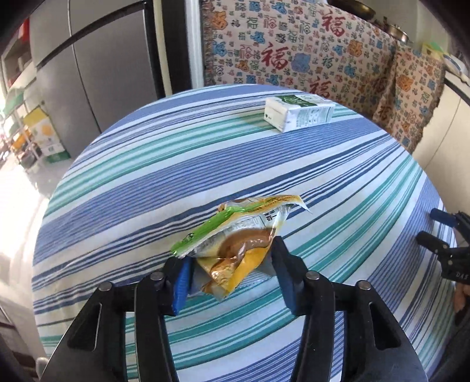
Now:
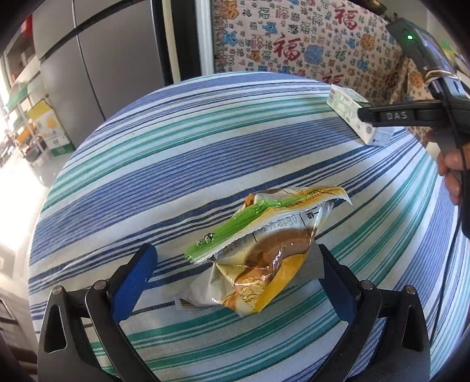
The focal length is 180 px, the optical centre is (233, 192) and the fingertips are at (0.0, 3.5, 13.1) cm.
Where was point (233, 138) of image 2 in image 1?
[213, 152]
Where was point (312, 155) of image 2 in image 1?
[283, 165]
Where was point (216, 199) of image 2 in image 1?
[194, 206]
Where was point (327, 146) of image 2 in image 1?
[299, 156]
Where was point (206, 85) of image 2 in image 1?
[193, 100]
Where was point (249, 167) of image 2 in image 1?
[224, 178]
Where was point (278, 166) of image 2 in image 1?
[250, 176]
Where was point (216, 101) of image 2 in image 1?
[201, 116]
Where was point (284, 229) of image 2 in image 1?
[247, 228]
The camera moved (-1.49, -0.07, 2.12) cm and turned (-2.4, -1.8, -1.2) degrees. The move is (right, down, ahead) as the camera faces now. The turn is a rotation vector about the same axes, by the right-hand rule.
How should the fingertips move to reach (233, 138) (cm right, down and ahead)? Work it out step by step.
Same point in image 1: (213, 152)
Lens distortion: small
Without the rotation = (213, 152) rotated by (2.4, 1.8, 1.2) degrees = (219, 144)
Disparity in x = 219 − 233 = -14 px
Pixels from centre = 219 − 233 = -14 px
Depth = (focal length × move right − pixels from centre × move ahead) / disparity = (180 × (-1.49) − (-14) × 2.12) / (-14) = (-268.2 − (-29.68)) / (-14) = -238.52 / (-14) = 17.0 cm
Right of the camera ≈ 0.0 cm
Down from the camera ≈ -5.3 cm
From the fingertips = (right, down, depth) − fingertips = (0.0, -5.3, 17.0) − (0.0, 3.5, 13.1) = (0.0, -8.8, 3.9) cm
Would the fingertips close on that exact spot? no
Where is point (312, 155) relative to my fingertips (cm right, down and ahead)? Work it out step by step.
Same point in image 1: (283, 165)
Lens distortion: too large to triangulate
Depth by eye ≈ 15.6 cm
Right of the camera ≈ 7.4 cm
Down from the camera ≈ -3.5 cm
From the fingertips = (right, down, depth) − fingertips = (7.4, -3.5, 15.6) − (0.0, 3.5, 13.1) = (7.4, -7.0, 2.5) cm
Would the fingertips close on that exact spot? no
